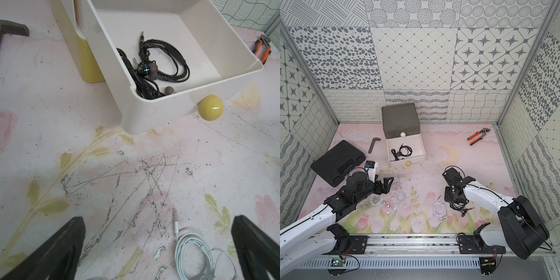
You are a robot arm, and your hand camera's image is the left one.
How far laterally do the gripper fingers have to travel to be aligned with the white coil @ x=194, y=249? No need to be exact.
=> 0.05 m right, more or less.
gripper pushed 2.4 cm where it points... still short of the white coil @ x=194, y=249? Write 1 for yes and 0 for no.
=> 1
